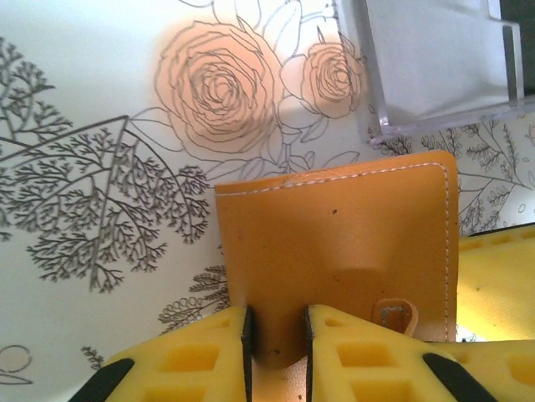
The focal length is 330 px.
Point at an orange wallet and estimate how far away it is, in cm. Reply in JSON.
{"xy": [355, 238], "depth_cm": 8.9}
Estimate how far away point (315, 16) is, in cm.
10.9
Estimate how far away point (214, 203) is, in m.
0.10
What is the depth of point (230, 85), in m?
0.10
